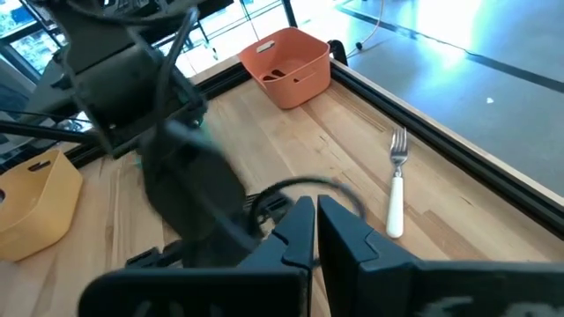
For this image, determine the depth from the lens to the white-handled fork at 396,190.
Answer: 0.368 m
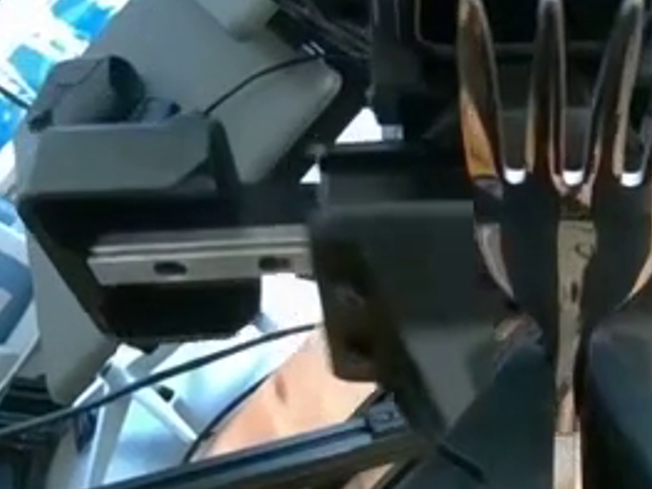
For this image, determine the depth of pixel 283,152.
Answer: 0.670 m
